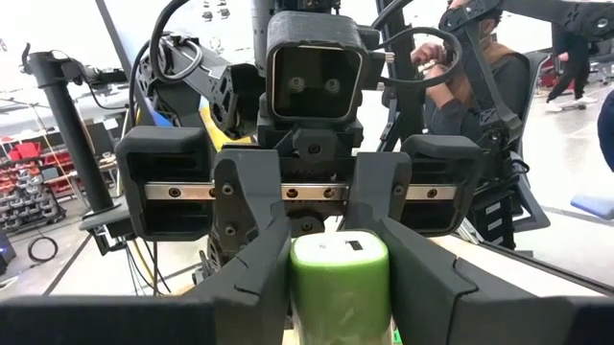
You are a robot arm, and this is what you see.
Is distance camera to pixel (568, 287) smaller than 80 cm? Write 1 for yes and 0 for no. 1
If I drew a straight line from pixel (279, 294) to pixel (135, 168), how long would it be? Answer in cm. approximately 11.2 cm
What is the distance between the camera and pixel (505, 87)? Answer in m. approximately 0.861 m
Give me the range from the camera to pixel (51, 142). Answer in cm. approximately 444.4 cm
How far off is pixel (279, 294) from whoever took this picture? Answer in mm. approximately 76 mm
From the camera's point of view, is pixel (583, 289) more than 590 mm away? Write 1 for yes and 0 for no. 0
